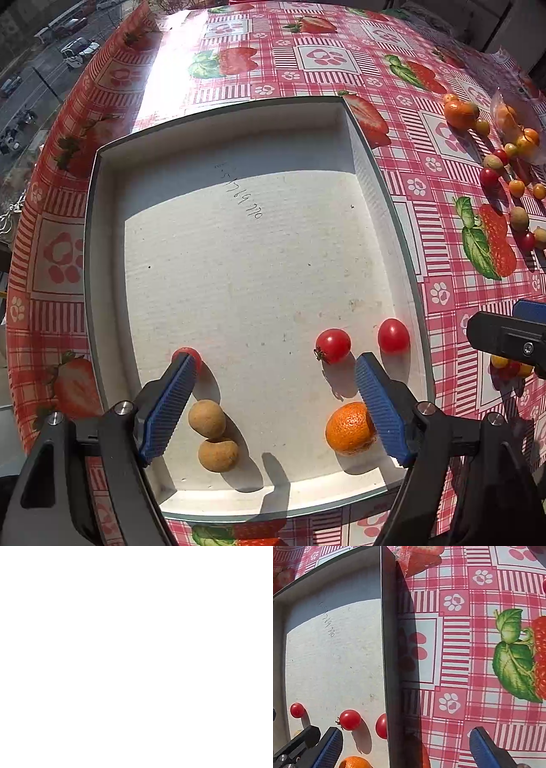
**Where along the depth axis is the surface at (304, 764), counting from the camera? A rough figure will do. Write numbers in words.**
seven centimetres

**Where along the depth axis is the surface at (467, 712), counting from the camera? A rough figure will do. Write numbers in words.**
sixteen centimetres

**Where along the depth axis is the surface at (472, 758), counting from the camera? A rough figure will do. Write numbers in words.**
fifteen centimetres

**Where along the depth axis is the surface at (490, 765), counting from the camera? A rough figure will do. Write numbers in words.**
eight centimetres

